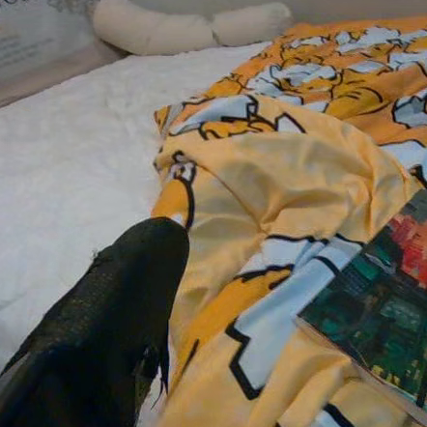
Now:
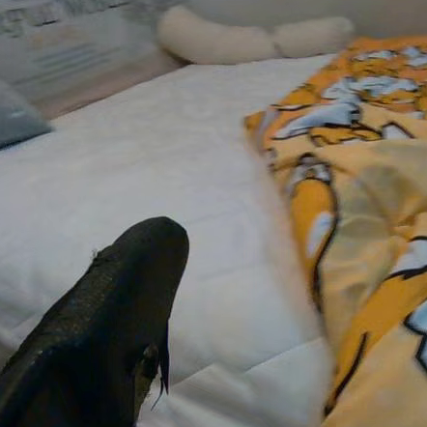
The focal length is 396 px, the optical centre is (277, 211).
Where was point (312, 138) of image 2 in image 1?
[203, 133]
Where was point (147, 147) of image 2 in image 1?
[60, 146]
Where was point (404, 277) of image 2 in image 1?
[243, 280]
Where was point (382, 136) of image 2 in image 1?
[275, 129]
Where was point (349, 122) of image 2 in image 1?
[246, 114]
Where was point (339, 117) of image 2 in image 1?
[236, 110]
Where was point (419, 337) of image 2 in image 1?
[238, 344]
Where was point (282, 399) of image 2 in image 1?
hidden
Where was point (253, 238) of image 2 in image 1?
hidden
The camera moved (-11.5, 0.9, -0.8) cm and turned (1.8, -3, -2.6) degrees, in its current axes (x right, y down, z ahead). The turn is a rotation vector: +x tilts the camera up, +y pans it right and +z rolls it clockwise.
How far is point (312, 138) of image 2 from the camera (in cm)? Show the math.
Match in image 1: (203, 133)
Lens distortion: small
Without the rotation = (203, 133) rotated by (-1.8, 3, 2.6) degrees = (228, 144)
Parallax in x = 228 - 312 = -84 px
Pixels from centre = 228 - 277 = -49 px
Depth = (focal length × move right - pixels from centre × move ahead) / parallax = (396 × (-11.5) - (-49) × (-0.8)) / (-84) = (-4554 - 39.2) / (-84) = -4593.2 / (-84) = 54.7 cm
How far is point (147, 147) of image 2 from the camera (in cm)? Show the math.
Match in image 1: (60, 146)
Lens distortion: small
Without the rotation = (60, 146) rotated by (-1.8, 3, 2.6) degrees = (90, 151)
Parallax in x = 90 - 147 = -57 px
Pixels from centre = 90 - 277 = -187 px
Depth = (focal length × move right - pixels from centre × move ahead) / parallax = (396 × (-11.5) - (-187) × (-0.8)) / (-57) = (-4554 - 149.6) / (-57) = -4703.6 / (-57) = 82.5 cm
